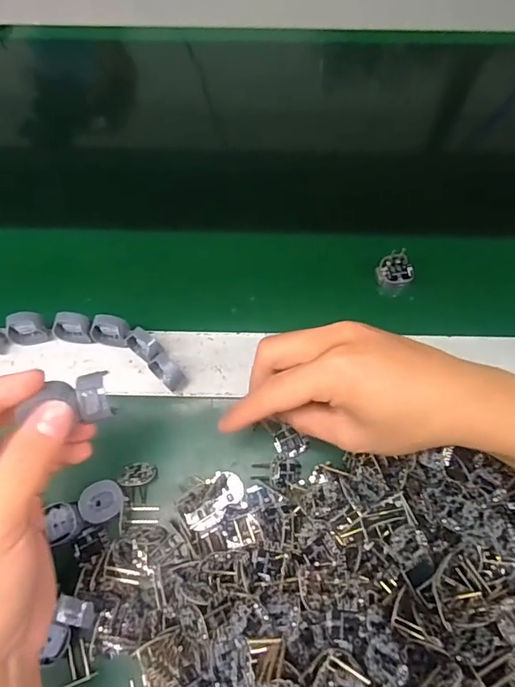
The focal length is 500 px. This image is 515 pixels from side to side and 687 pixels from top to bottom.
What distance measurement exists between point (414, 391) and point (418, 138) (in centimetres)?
60.2

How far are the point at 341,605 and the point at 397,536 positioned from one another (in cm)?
5.2

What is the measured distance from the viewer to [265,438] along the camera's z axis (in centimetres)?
35.3

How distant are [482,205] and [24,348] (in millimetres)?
640

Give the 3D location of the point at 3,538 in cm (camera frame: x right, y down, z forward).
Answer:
(-10.7, 8.1, 21.2)

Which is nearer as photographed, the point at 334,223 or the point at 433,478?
the point at 433,478

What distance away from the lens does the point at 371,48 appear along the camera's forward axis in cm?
66.2

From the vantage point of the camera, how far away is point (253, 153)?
2.966 ft

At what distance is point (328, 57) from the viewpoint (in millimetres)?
676

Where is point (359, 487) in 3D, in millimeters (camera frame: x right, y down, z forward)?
(67, 95, 329)

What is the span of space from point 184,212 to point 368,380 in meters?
0.831

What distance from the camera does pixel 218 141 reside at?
3.033ft

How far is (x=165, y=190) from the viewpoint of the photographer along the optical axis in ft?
3.253

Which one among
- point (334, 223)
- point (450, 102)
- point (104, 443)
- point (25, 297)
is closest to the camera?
point (104, 443)

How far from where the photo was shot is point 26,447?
22.1 centimetres

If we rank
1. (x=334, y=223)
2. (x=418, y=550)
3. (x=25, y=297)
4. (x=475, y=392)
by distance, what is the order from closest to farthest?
(x=475, y=392) → (x=418, y=550) → (x=25, y=297) → (x=334, y=223)

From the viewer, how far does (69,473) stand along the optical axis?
348mm

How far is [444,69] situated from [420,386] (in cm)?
58.3

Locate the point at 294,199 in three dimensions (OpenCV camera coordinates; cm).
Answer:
(6.7, -26.3, 90.0)

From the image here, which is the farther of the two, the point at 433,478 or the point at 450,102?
the point at 450,102

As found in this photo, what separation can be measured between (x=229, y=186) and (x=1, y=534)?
2.762ft

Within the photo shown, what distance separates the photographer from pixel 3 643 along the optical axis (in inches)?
8.35

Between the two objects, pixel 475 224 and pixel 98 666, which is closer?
pixel 98 666
